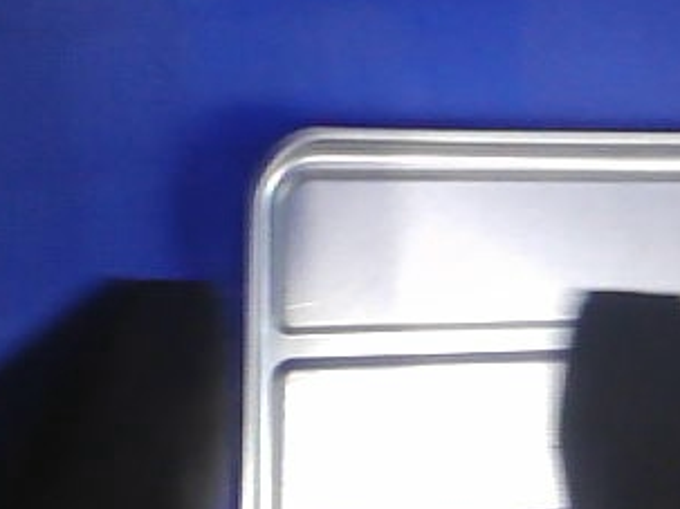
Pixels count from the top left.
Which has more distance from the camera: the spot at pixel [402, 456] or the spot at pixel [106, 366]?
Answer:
spot at pixel [402, 456]
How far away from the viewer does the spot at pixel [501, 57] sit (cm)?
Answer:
26.1
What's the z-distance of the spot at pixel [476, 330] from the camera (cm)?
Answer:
25.5
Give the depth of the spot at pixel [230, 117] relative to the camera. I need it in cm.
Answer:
25.0
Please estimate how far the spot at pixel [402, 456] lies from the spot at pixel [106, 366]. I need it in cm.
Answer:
16.6
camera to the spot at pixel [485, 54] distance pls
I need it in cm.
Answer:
26.0
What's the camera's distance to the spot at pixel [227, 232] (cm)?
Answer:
24.8
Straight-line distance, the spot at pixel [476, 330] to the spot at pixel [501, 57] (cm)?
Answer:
6.5
